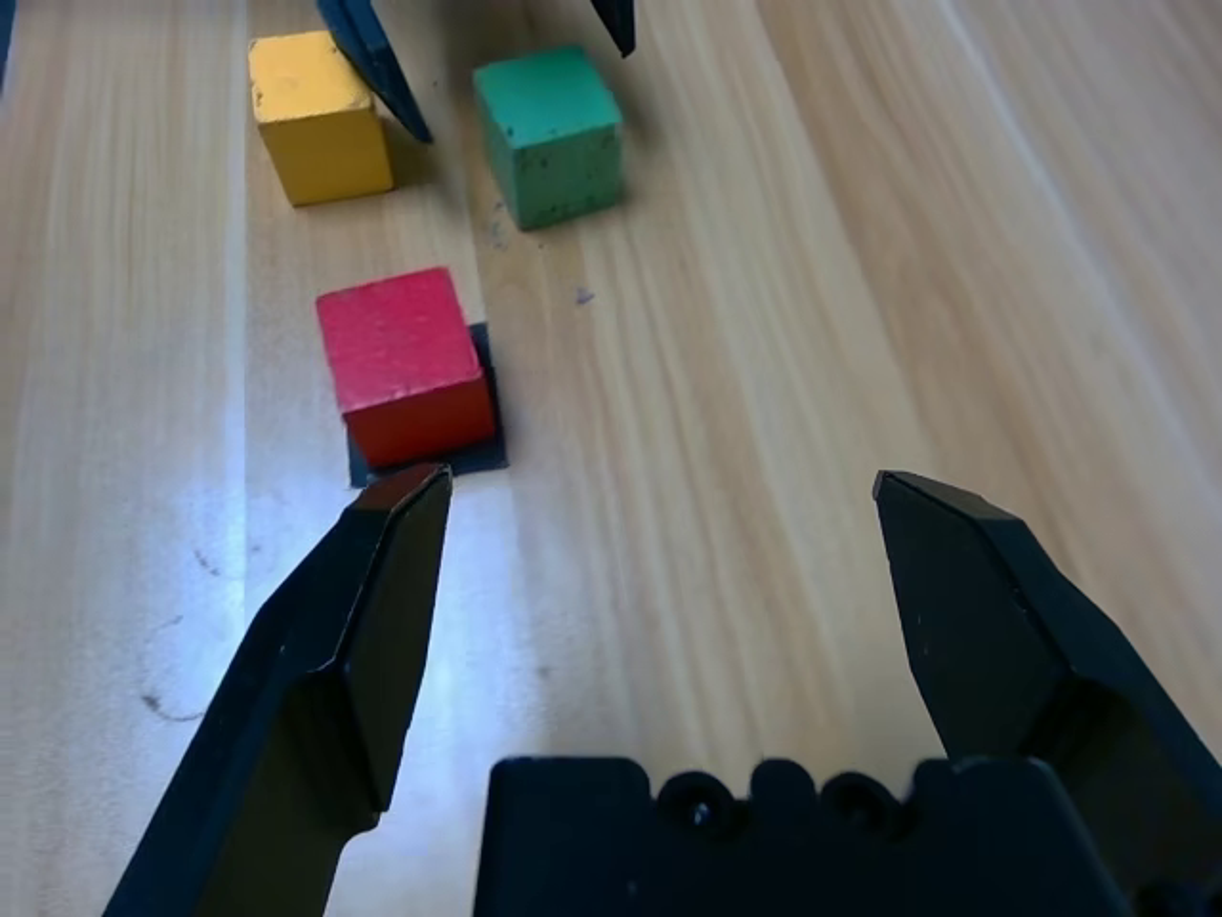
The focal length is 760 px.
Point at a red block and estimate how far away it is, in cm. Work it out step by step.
Position in the image: (413, 400)
Opposite edges: (337, 385), (474, 351)
Span in the image = sqrt((474 - 337)^2 + (385 - 351)^2) = 141 px
Actual span ≈ 3.8 cm
Depth = focal length * actual span / span in the image = 760 * 3.8 / 141 = 20.5 cm
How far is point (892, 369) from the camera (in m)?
0.255
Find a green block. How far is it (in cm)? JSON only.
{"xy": [548, 115], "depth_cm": 25.0}
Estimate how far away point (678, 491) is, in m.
0.233
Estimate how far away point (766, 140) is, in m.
0.302
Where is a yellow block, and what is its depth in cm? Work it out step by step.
Position in the image: (316, 115)
Opposite edges: (258, 127), (373, 104)
Span in the image = sqrt((373 - 258)^2 + (127 - 104)^2) = 117 px
Actual span ≈ 3.8 cm
Depth = focal length * actual span / span in the image = 760 * 3.8 / 117 = 24.7 cm
